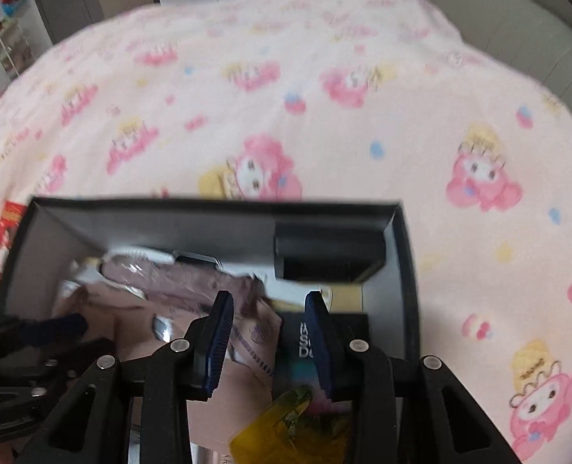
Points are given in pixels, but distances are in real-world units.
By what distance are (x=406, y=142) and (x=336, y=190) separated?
0.092 meters

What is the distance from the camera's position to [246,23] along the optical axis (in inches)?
16.21

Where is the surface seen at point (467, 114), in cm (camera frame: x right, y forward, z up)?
(19.7, 19.6, 12.4)

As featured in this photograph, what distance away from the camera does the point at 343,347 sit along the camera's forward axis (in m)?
0.079

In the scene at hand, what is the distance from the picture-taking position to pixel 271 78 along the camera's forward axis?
1.023ft

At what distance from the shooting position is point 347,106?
25.0 centimetres

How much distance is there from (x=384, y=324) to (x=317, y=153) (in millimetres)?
171

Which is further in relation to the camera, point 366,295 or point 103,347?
point 366,295

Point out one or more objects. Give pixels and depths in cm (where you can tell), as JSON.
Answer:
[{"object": "yellow-green packet", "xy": [288, 435], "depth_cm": 10.7}, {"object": "shelf", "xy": [10, 46]}, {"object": "bedspread", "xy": [313, 95], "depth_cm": 26.8}]

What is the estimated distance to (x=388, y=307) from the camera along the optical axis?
14.2 cm

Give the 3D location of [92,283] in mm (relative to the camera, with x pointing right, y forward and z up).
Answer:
(-170, 172, -46)

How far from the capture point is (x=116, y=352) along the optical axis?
142 millimetres

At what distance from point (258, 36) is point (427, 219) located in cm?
43.9

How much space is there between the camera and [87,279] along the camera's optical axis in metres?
0.176

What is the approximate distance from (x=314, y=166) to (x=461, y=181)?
14.7 cm

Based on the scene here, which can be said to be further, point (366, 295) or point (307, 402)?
point (366, 295)

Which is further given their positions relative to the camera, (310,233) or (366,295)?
(366,295)

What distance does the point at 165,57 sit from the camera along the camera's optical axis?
327 millimetres
